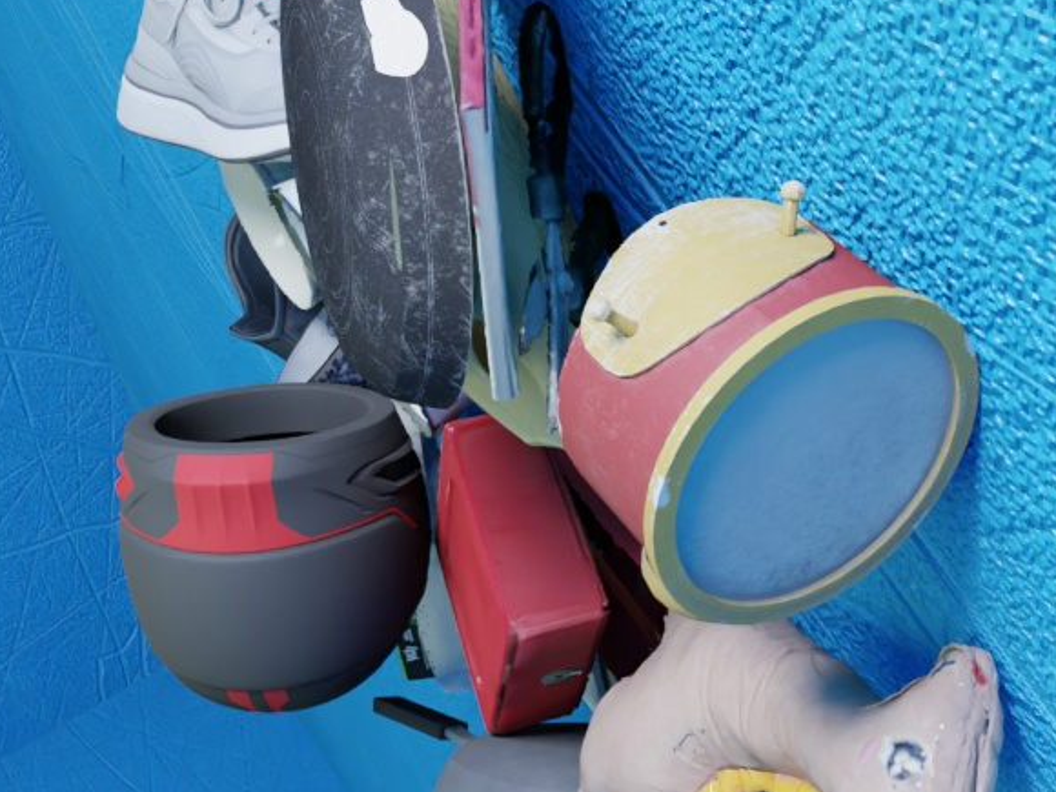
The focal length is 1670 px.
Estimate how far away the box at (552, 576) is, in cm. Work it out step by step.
Endpoints: (479, 414), (568, 715)
Real size ≈ 16.3 cm
Apparent size = √((568 - 479)² + (715 - 414)²) = 314 px
Distance = focal length · real size / apparent size = 1670 · 16.3 / 314 = 86.7 cm
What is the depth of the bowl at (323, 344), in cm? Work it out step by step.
Endpoints: (277, 184), (462, 412)
Real size ≈ 15.2 cm
Apparent size = √((462 - 277)² + (412 - 184)²) = 294 px
Distance = focal length · real size / apparent size = 1670 · 15.2 / 294 = 86.3 cm
